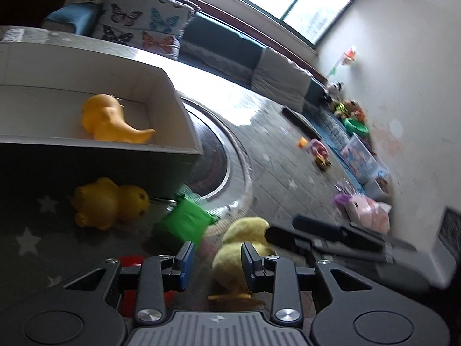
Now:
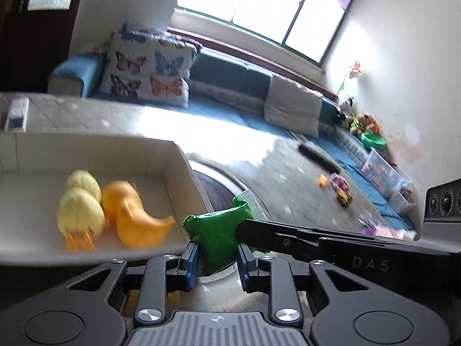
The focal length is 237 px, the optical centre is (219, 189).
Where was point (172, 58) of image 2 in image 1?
[168, 16]
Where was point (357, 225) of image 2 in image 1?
[333, 189]
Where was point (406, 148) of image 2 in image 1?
[388, 140]
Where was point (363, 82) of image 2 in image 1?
[355, 70]
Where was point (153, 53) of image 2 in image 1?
[149, 8]
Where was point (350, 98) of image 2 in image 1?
[339, 83]
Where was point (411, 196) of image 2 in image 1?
[387, 187]
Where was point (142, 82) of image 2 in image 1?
[134, 36]
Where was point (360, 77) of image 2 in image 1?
[353, 65]
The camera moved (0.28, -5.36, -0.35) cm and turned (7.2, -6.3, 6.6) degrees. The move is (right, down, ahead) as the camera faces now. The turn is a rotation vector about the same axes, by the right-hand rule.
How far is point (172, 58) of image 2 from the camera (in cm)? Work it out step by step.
Same point in image 1: (168, 16)
Lens distortion: too large to triangulate
Estimated depth: about 132.5 cm
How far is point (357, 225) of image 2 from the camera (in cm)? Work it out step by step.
Same point in image 1: (333, 189)
Lens distortion: too large to triangulate
Estimated depth: about 46.7 cm
